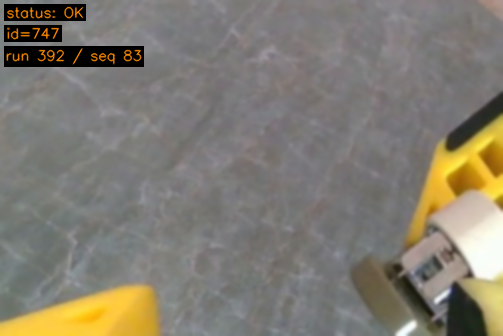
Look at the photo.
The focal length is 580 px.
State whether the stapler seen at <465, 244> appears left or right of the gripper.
Right.
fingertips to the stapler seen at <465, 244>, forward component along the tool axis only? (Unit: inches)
Approximately 1.8 in.
